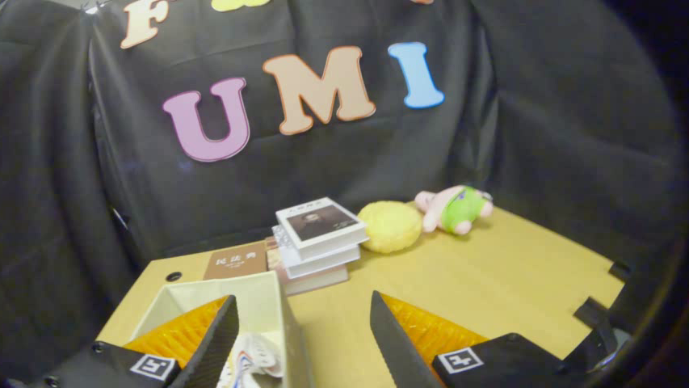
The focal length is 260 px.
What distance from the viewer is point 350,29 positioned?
890mm

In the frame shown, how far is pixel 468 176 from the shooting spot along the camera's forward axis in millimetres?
1168

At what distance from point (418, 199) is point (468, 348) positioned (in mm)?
875

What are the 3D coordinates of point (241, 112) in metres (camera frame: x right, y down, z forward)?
(-0.369, -0.349, 0.883)

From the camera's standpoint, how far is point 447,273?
0.55m

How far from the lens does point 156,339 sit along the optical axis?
7.3 cm

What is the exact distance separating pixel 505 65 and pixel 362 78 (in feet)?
2.44

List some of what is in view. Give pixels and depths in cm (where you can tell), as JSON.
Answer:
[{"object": "white shoe", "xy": [255, 377]}, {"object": "yellow round cushion", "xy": [389, 226], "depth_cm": 65.6}, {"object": "storage box", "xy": [267, 301], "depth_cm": 37.0}, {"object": "brown book", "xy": [237, 263], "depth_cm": 62.9}, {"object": "wooden table", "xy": [493, 284], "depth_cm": 47.7}]

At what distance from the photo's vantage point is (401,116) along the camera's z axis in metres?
1.05

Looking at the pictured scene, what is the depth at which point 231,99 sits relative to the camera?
858 millimetres

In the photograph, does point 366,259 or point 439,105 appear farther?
point 439,105

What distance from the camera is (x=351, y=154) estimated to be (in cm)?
106.4

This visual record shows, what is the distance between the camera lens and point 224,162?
0.92 m

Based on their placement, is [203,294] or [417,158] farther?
[417,158]

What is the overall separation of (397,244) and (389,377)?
39.0 centimetres

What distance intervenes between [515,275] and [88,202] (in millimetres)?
1378

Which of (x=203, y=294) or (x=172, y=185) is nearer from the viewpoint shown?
(x=203, y=294)

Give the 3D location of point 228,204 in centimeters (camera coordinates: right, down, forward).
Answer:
(-45.0, 4.5, 95.9)
